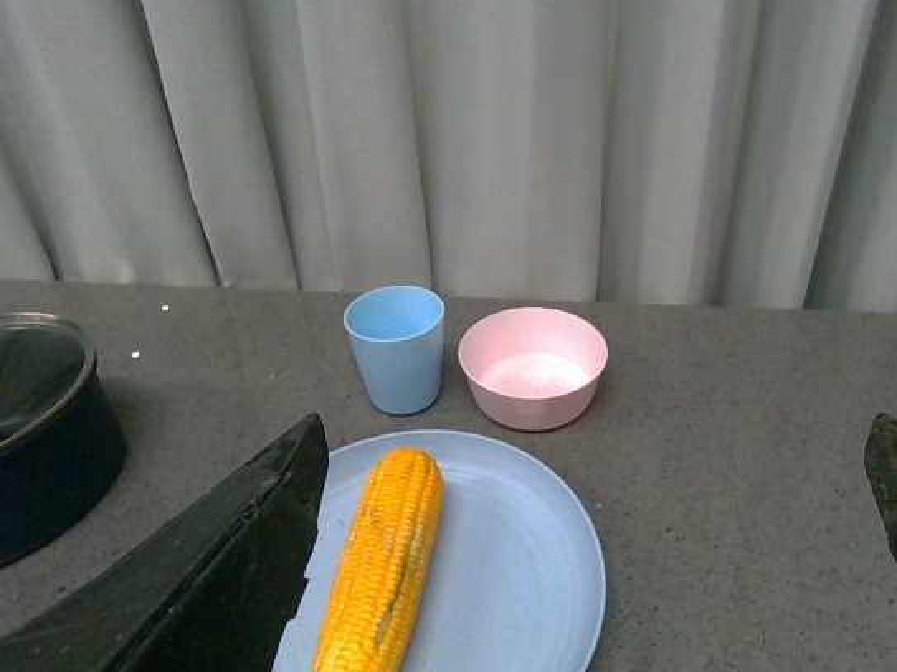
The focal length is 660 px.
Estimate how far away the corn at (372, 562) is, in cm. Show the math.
True size ≈ 4.8 cm
Opposite edges: (342, 554), (425, 576)
Size in the image = √((425 − 342)² + (576 − 554)²) = 86 px
Depth = focal length × true size / size in the image = 660 × 4.8 / 86 = 36.8 cm
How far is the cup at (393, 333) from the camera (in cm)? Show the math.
True size ≈ 10.4 cm
Opposite edges: (393, 286), (393, 413)
Size in the image = 413 − 286 = 127 px
Depth = focal length × true size / size in the image = 660 × 10.4 / 127 = 54.0 cm
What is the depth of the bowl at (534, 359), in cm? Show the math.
True size ≈ 11.4 cm
Opposite edges: (463, 369), (603, 369)
Size in the image = 603 − 463 = 140 px
Depth = focal length × true size / size in the image = 660 × 11.4 / 140 = 53.7 cm
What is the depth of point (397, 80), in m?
0.573
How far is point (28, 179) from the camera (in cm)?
67.2
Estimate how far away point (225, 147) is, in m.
0.603
